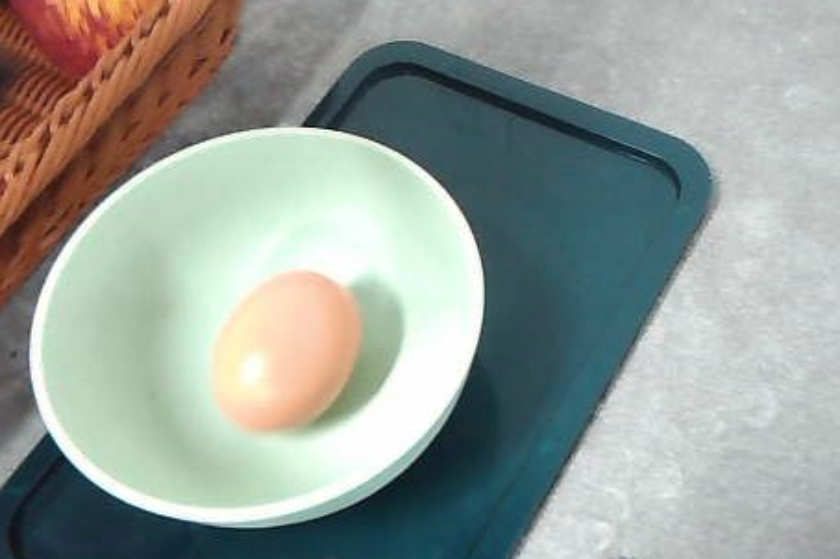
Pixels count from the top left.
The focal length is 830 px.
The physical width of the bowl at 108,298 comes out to 13.1 centimetres.
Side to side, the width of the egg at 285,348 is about 4.5 centimetres.
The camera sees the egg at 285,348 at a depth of 25.9 centimetres.
